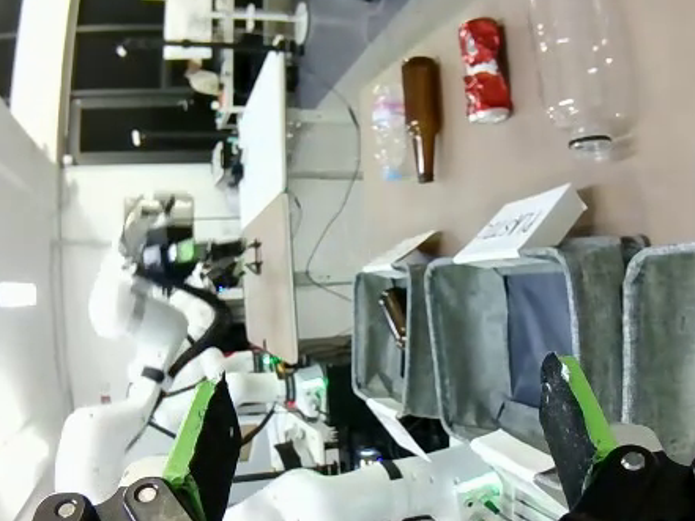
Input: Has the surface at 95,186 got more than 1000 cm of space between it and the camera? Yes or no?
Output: No.
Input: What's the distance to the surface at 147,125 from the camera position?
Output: Approx. 587 cm.
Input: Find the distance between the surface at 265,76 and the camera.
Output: Approx. 241 cm.
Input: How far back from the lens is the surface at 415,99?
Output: Approx. 87 cm.
